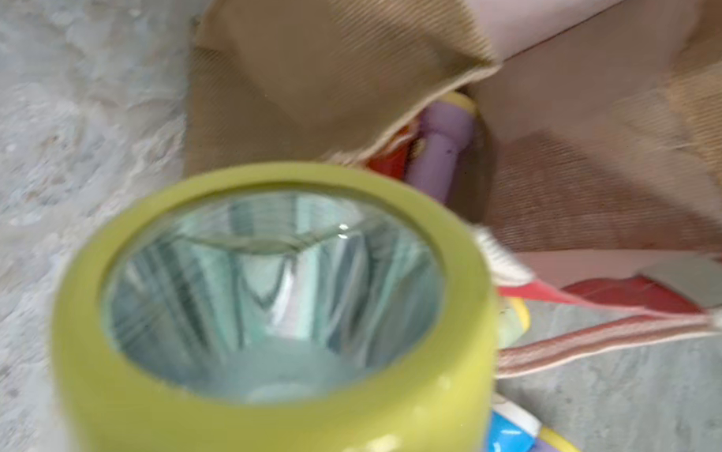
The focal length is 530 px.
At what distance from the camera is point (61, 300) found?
68 mm

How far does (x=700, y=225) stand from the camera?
0.962ft

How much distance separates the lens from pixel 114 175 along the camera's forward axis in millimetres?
340

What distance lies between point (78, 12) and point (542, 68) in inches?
12.72

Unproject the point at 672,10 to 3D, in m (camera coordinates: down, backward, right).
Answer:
(-0.108, -0.293, 0.163)

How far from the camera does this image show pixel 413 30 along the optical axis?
0.212 m

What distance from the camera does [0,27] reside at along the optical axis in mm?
311

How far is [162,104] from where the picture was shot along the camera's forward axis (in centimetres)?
35.7

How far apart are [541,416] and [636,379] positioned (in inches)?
4.49

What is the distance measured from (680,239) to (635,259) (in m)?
0.031

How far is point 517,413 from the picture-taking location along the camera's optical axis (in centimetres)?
42.2

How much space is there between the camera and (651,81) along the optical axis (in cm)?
28.2

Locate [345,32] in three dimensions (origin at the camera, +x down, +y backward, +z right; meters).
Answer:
(-0.084, -0.237, -0.008)

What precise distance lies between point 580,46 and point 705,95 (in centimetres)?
9.5

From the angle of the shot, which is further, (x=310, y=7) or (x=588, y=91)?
(x=588, y=91)

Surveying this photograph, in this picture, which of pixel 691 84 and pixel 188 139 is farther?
pixel 188 139

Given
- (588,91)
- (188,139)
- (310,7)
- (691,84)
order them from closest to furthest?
(310,7) → (691,84) → (588,91) → (188,139)

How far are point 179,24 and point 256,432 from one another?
0.368 meters

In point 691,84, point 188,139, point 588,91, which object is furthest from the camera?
point 188,139

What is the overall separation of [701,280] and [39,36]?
0.391 metres

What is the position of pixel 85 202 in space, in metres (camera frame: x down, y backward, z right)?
(-0.014, -0.331, -0.183)

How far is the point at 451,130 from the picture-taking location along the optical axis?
0.423 metres
